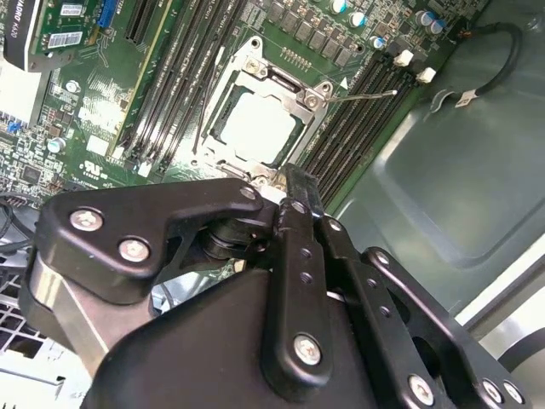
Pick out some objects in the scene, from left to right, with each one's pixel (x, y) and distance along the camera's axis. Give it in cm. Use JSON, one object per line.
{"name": "green motherboard", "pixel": [151, 91], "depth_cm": 22.7}
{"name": "black cable", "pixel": [514, 31], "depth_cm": 18.0}

